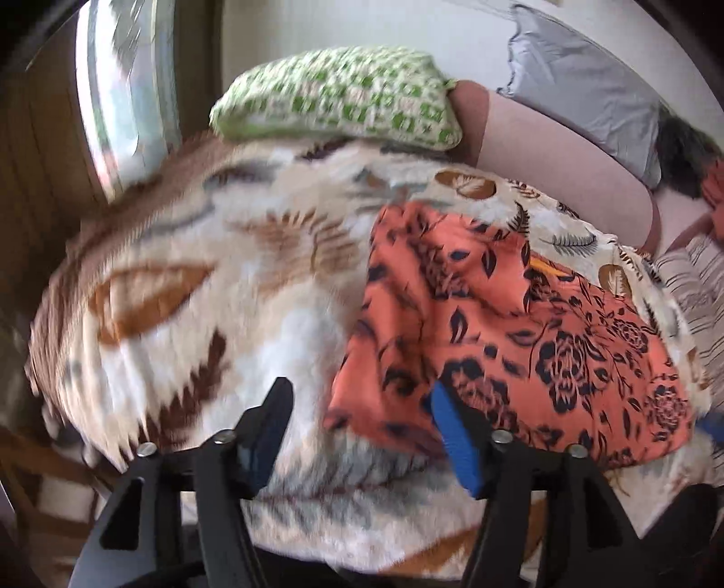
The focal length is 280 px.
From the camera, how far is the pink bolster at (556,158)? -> About 51 cm
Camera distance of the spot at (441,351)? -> About 20 cm
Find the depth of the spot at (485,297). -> About 25 cm
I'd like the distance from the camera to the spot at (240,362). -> About 20 cm
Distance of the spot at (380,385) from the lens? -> About 17 cm
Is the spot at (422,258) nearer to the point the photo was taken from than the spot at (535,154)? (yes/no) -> Yes
